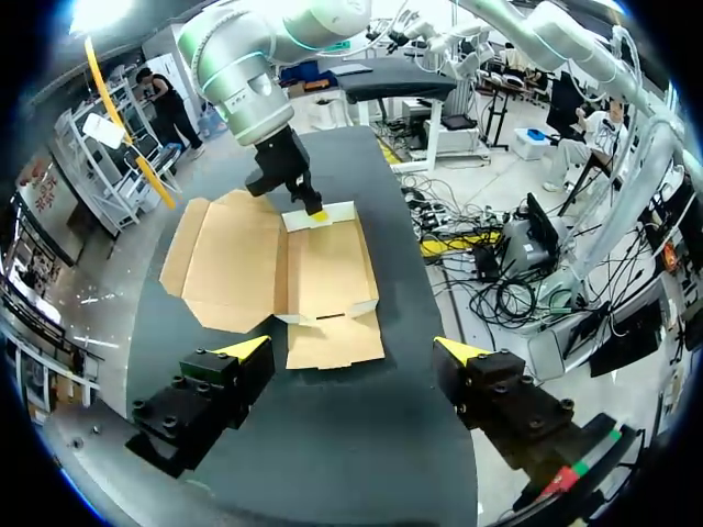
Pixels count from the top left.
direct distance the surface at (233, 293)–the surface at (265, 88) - 0.28 m
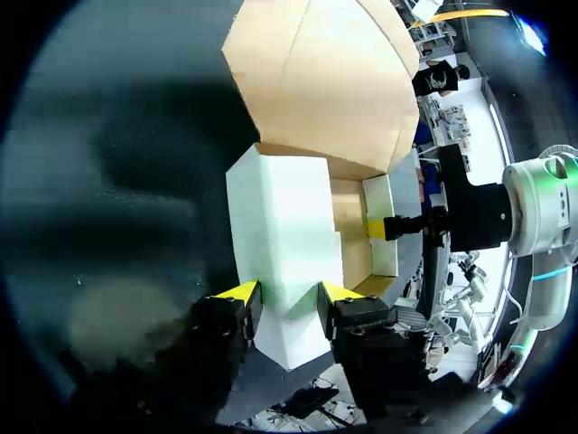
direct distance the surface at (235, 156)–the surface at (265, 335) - 0.13 m
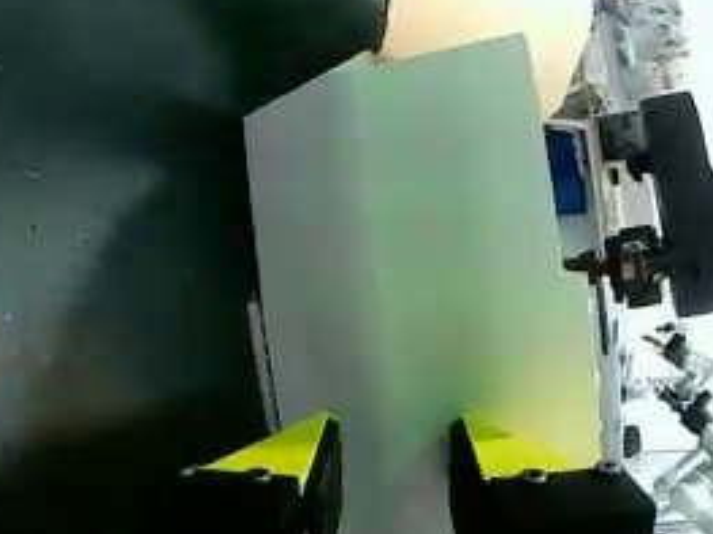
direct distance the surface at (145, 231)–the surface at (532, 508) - 0.09 m
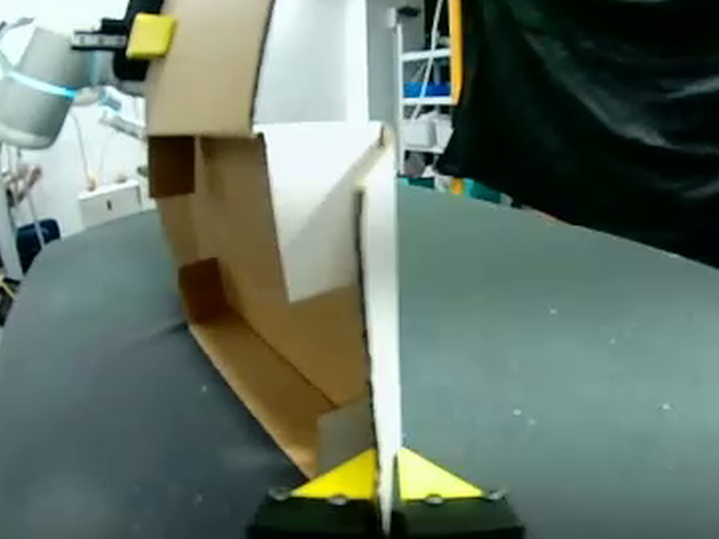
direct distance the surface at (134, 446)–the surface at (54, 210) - 3.18 m
